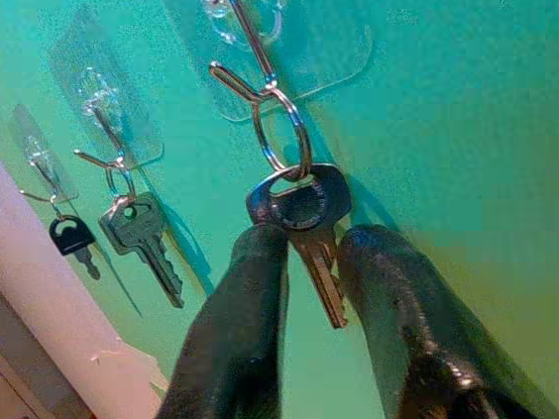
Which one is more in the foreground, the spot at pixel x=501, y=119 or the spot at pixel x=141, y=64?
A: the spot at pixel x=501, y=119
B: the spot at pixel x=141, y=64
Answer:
A
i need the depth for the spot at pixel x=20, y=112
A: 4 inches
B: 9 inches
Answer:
B
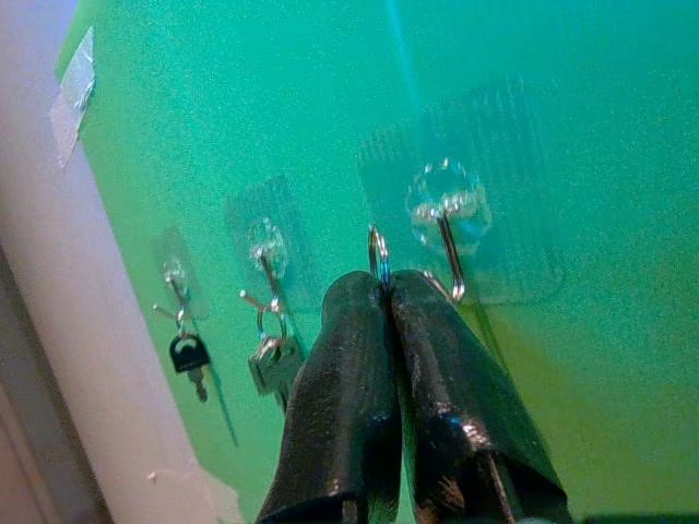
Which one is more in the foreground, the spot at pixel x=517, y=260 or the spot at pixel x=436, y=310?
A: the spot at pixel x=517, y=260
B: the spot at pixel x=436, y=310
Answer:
B
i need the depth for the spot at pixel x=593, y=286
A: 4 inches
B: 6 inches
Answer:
A
